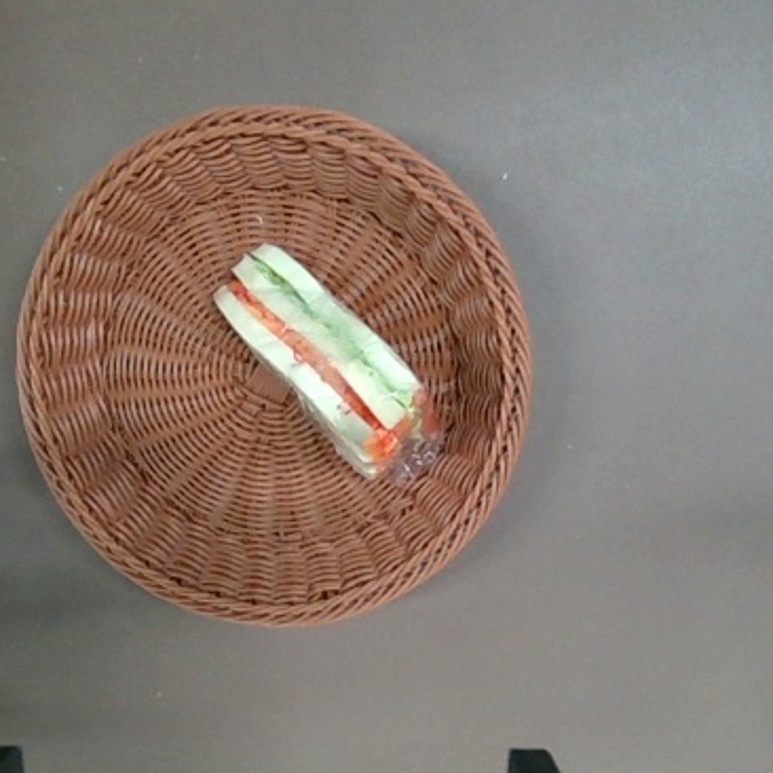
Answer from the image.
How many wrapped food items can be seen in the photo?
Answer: Just one
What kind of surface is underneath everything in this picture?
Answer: A plain grey surface
Looking at the basket at x=140, y=469, how wide is it?
Answer: 29.3cm.
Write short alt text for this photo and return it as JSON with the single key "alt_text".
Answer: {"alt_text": "A sandwich in clear wrapping lying in a round brown woven basket, seen from above."}
Please report the distance between the lens and the basket at x=140, y=469.
Answer: 53.5cm.
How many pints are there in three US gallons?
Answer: There are 24 US pints in three US gallons.
